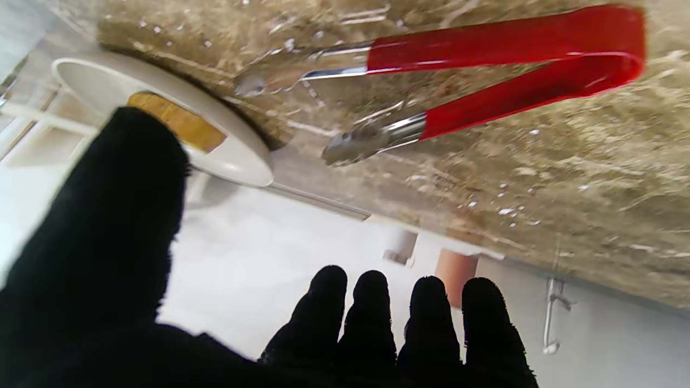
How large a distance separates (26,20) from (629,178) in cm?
57.1

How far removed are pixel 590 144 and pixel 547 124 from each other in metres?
0.033

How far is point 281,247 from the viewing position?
0.636 metres

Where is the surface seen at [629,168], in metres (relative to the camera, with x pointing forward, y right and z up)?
(0.197, 0.192, 0.017)

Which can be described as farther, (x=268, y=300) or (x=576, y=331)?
(x=268, y=300)

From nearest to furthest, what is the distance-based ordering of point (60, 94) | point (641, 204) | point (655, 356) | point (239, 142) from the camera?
point (641, 204), point (239, 142), point (655, 356), point (60, 94)

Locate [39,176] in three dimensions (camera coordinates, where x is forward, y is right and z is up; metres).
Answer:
(0.768, -0.781, 0.043)

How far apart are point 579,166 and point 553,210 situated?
9.1cm

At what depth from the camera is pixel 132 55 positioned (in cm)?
30.1

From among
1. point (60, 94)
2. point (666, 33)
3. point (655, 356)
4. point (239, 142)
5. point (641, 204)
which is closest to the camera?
point (666, 33)

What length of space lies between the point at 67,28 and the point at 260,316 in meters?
0.509

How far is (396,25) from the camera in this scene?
161 mm

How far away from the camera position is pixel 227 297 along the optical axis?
2.005 ft

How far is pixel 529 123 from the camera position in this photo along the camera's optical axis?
0.192m

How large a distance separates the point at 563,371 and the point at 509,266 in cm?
16.6

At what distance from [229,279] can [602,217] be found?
2.019ft

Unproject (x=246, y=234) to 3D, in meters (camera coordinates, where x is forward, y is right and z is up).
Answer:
(0.657, -0.214, -0.089)

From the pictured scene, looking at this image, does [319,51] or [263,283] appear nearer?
[319,51]

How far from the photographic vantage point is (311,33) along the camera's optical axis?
189 millimetres

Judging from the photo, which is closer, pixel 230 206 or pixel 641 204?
pixel 641 204

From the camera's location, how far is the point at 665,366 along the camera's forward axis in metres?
0.403

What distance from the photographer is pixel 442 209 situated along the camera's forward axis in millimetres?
400

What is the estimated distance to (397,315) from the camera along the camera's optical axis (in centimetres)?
54.5
